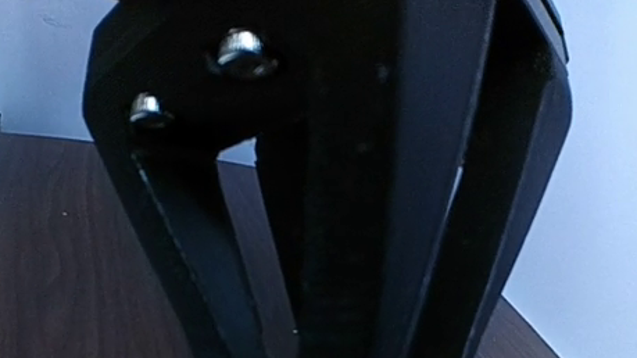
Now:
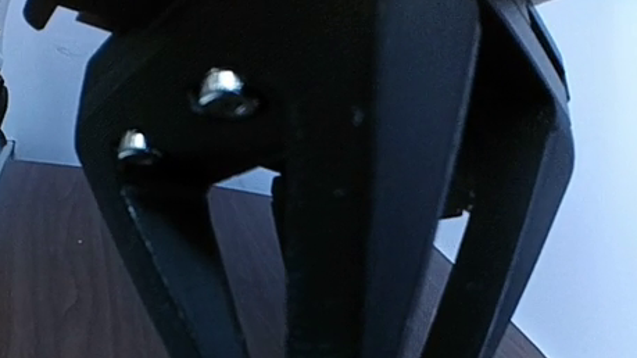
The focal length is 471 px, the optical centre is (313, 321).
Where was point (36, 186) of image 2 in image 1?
[21, 159]
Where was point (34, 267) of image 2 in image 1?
[17, 240]
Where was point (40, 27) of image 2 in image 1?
moved
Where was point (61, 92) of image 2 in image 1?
[47, 63]
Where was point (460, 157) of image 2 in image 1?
moved
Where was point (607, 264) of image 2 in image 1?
[601, 242]
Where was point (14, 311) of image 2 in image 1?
out of view
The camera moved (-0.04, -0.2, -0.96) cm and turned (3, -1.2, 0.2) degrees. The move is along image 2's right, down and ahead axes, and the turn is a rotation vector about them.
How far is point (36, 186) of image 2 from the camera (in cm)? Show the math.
Same point in image 1: (21, 159)
Lens distortion: too large to triangulate
Estimated depth ≈ 46.8 cm
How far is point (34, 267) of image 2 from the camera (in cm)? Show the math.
Same point in image 1: (17, 240)
Lens distortion: too large to triangulate
Estimated depth ≈ 35.9 cm
